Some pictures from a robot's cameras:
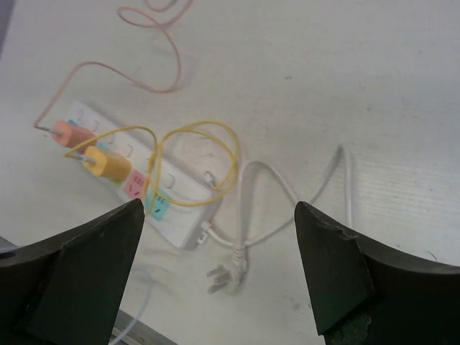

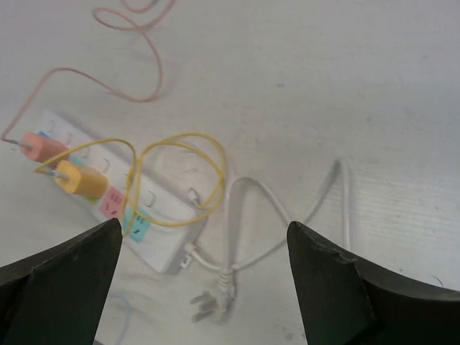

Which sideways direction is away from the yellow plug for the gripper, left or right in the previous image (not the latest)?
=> right
